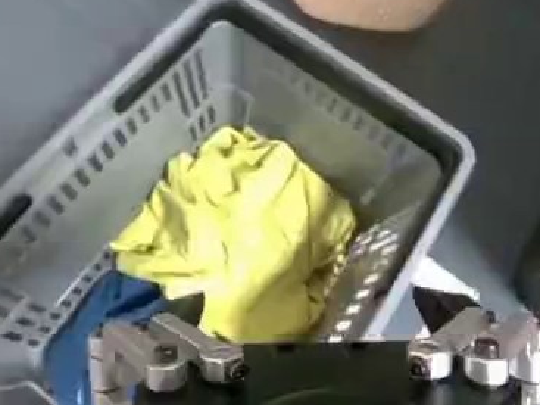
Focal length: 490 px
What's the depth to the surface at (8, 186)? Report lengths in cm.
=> around 37.5 cm
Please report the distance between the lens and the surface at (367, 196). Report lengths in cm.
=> around 54.1 cm
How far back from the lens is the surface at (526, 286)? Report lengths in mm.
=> around 578 mm
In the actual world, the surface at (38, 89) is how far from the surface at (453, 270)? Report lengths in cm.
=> around 61.1 cm
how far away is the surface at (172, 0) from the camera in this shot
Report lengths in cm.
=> around 75.6 cm
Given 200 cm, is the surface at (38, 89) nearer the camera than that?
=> yes
